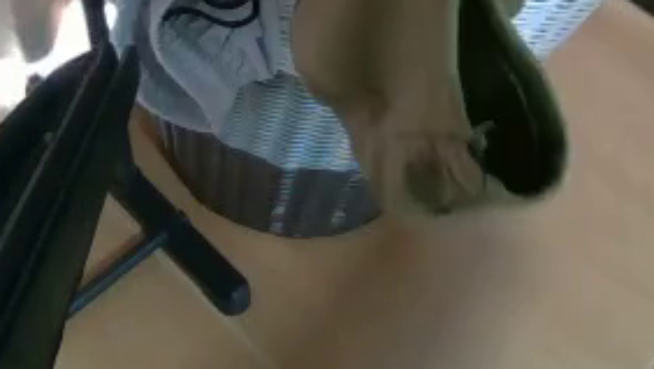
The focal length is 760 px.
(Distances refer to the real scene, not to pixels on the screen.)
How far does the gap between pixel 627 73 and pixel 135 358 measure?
759 mm

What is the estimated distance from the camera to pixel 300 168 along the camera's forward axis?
2.461ft

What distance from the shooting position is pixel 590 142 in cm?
100.9

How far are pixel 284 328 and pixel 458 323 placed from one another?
0.631ft

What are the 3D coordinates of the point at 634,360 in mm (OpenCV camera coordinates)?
(345, 196, 875)

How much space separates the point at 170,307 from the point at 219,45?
40.2 cm

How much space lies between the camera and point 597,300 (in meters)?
0.90

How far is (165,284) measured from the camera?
0.84 meters

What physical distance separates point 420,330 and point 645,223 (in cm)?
33.8

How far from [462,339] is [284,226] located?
232 mm

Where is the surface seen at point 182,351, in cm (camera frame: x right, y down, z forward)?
(-14.8, 16.7, 80.9)

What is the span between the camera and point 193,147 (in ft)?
2.60

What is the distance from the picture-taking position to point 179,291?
83.6 cm

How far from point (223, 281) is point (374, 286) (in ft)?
0.55

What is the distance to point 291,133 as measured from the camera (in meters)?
0.69

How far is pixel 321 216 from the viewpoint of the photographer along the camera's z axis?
851 millimetres

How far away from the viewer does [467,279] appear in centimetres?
88.9

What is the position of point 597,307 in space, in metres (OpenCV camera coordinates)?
(0.314, 0.141, 0.900)
